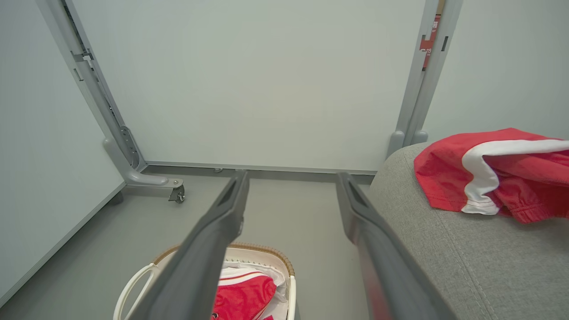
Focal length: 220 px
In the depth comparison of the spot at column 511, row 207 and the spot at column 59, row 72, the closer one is the spot at column 511, row 207.
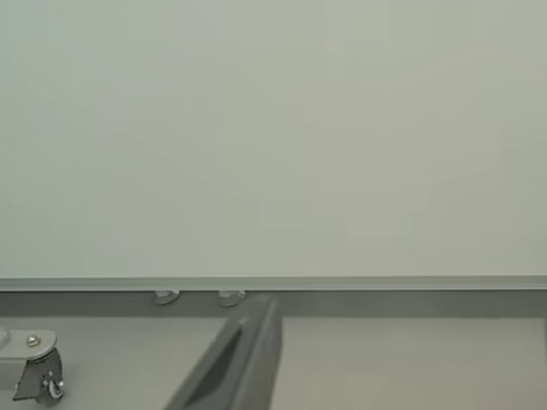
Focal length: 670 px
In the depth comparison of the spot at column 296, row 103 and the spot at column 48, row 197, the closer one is the spot at column 296, row 103.
